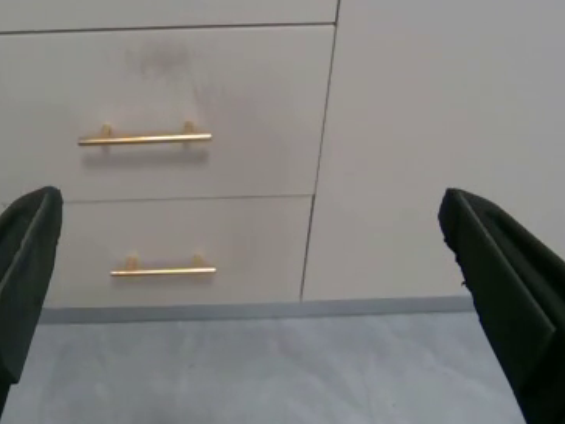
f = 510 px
More than 0.36 m between the camera and the surface at (x=337, y=354)?
1: No 2: Yes
2: Yes
Depth reading at the brass-handled drawers at (x=143, y=107)?
1: 0.576 m 2: 0.266 m
1: 0.576 m
How far away does the surface at (x=399, y=312) sit from the point where this was shot?
1: 0.351 m 2: 0.218 m 3: 0.567 m 4: 0.915 m
4: 0.915 m
Need depth of the surface at (x=162, y=302) from the camera.
1: 0.830 m 2: 1.277 m 3: 3.021 m 4: 1.964 m
1: 0.830 m
hey which is further back, the surface at (x=337, y=58) or the surface at (x=429, y=204)
1: the surface at (x=337, y=58) 2: the surface at (x=429, y=204)
2: the surface at (x=429, y=204)
More than 0.2 m between the camera and the surface at (x=191, y=72)?
1: No 2: Yes
2: Yes
Depth estimate for the surface at (x=169, y=101), please.
1: 2.173 m 2: 1.120 m 3: 0.577 m
3: 0.577 m
Determine the distance from the surface at (x=337, y=58) to the brass-handled drawers at (x=143, y=107).
1: 0.226 m 2: 0.336 m
1: 0.226 m
